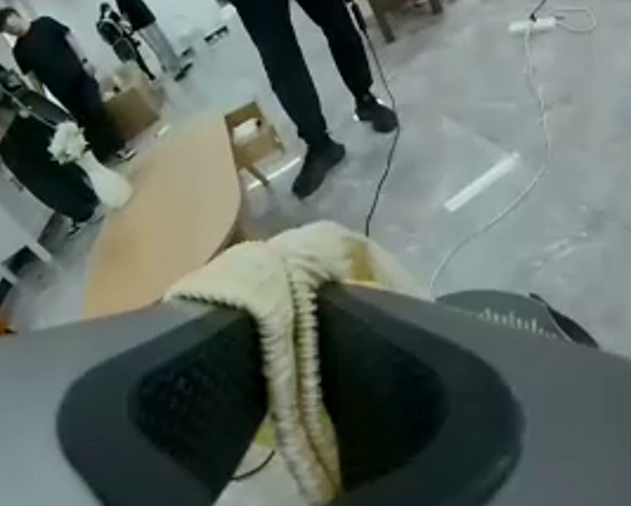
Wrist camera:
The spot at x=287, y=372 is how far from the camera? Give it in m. 0.115 metres.
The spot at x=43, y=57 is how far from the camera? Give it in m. 2.323 metres.
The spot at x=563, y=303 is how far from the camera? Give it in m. 0.764 metres.
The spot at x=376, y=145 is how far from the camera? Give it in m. 1.425 metres.
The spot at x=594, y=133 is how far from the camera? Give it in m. 0.907 metres.
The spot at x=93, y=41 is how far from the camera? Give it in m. 3.894 metres.
